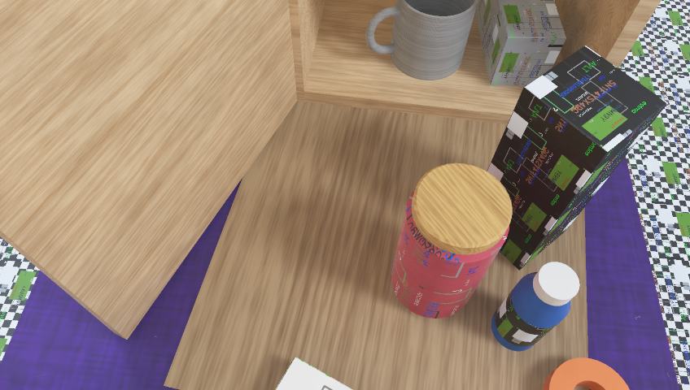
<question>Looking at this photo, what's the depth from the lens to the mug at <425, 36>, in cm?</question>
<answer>about 57.1 cm</answer>
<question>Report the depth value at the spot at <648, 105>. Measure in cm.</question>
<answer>about 37.3 cm</answer>
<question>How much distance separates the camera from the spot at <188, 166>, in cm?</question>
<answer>about 45.4 cm</answer>
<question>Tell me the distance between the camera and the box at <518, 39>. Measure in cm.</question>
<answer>about 56.2 cm</answer>
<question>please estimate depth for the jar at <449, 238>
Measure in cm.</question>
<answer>about 36.8 cm</answer>
